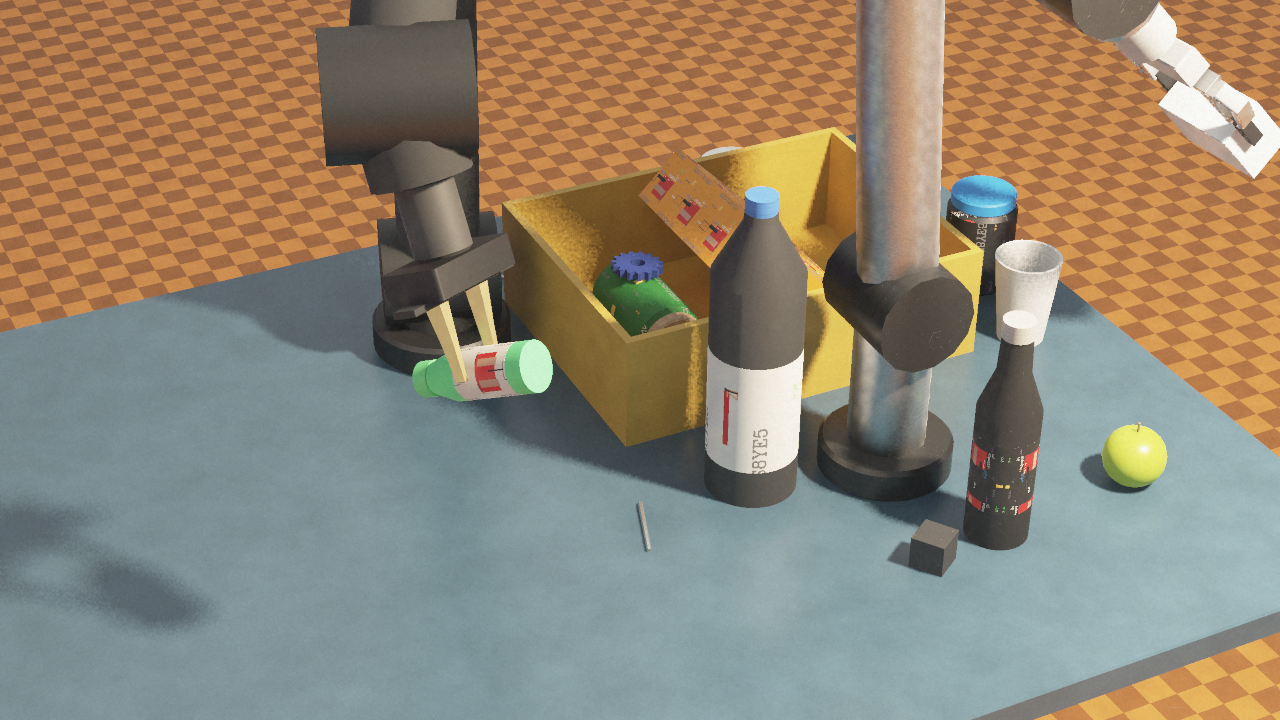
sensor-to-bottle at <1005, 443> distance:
2.03 m.
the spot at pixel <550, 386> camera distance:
2.31 m.
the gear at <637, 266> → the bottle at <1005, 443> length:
0.49 m.
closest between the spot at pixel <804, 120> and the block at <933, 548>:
The block at <933, 548>.
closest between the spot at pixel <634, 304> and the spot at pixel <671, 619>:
The spot at pixel <671, 619>.
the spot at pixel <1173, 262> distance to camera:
3.85 m.
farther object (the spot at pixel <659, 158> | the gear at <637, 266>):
The spot at pixel <659, 158>.
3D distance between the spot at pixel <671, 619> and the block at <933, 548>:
0.25 m.
